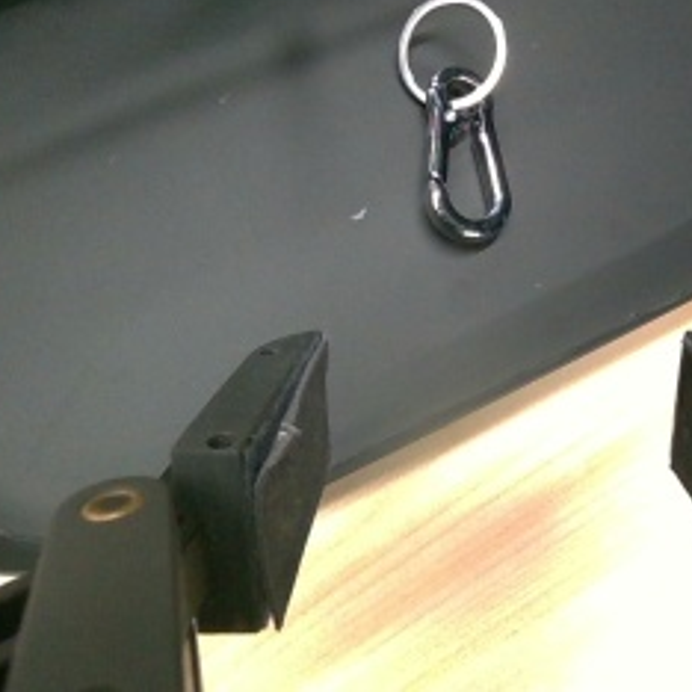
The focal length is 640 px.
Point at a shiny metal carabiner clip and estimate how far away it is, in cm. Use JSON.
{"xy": [474, 232], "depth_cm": 17.3}
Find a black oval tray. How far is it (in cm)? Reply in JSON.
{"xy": [119, 155], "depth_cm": 16.5}
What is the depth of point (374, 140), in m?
0.175
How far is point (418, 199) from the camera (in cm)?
17.4
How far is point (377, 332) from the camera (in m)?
0.166
